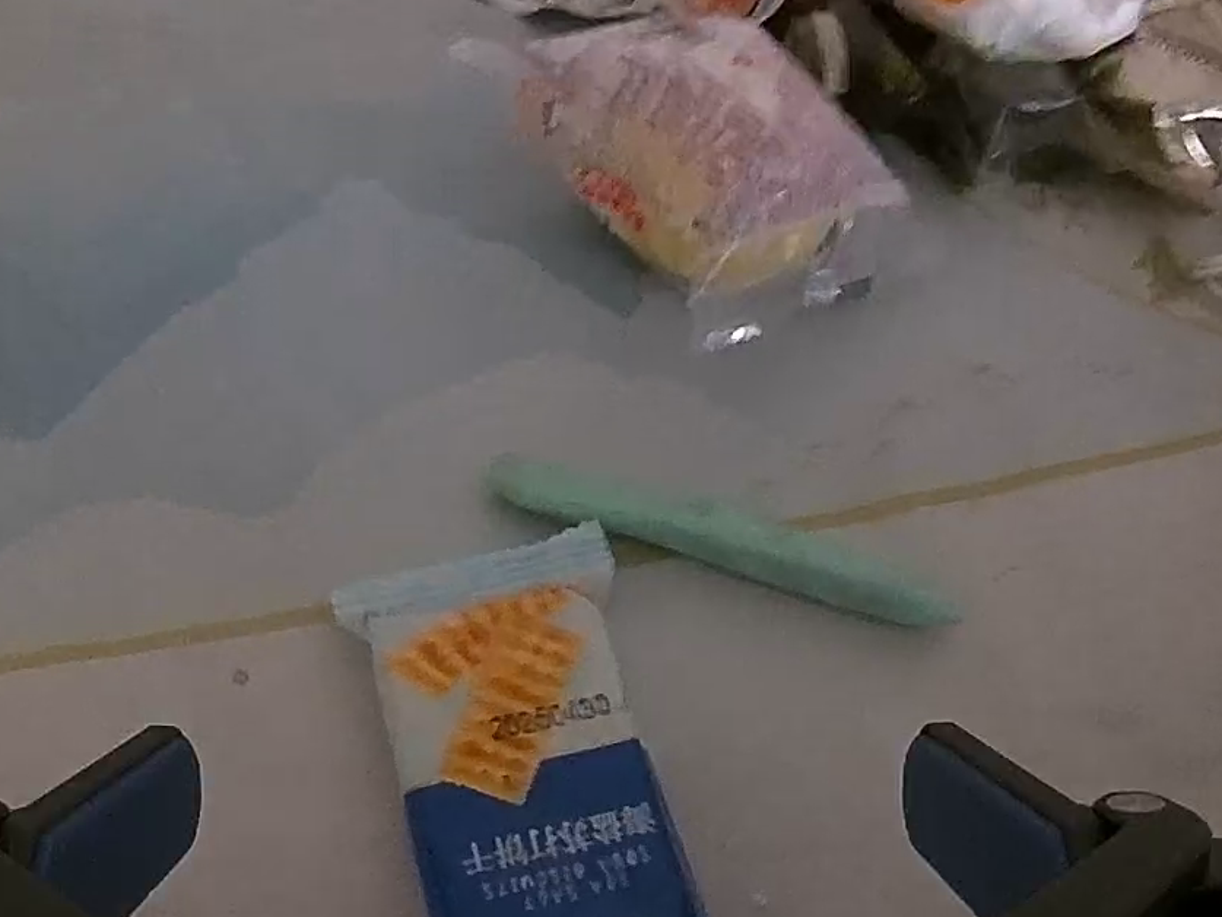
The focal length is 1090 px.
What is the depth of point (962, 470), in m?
0.239
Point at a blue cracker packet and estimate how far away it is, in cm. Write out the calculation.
Location: (545, 789)
Edge pixels: (410, 848), (657, 778)
Span in the image = sqrt((657 - 410)^2 + (848 - 778)^2) = 257 px
True span: about 4.3 cm
Distance from the camera = focal length * true span / span in the image = 1090 * 4.3 / 257 = 18.2 cm
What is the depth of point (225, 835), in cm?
18.1
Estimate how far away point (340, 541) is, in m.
0.219
